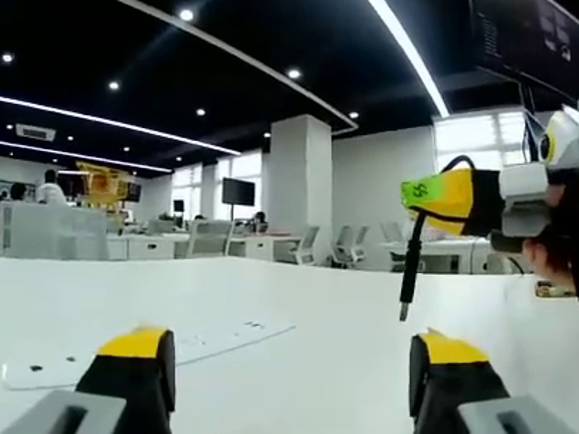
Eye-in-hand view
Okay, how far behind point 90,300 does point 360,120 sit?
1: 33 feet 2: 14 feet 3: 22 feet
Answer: 2
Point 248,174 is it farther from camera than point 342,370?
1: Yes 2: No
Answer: 1
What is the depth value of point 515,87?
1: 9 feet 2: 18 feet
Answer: 1
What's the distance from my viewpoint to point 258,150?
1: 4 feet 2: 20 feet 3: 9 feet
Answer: 2
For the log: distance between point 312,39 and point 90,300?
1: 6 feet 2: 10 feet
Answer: 2
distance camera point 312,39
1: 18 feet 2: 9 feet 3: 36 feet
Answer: 2
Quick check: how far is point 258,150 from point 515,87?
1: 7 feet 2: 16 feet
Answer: 2
